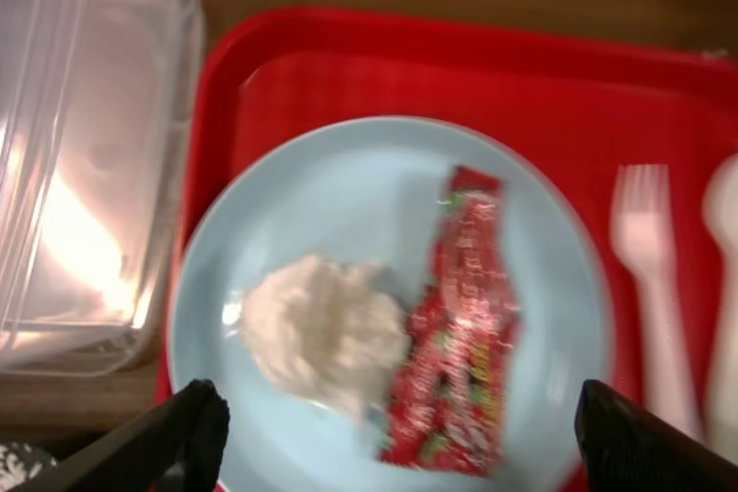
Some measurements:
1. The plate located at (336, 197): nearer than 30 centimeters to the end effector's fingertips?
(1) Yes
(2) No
1
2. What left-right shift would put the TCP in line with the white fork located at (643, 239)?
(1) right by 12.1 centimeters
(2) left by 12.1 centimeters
1
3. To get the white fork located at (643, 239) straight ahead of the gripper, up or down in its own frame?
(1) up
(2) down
2
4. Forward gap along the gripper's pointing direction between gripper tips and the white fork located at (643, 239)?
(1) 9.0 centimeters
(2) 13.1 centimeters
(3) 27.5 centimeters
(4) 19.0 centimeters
2
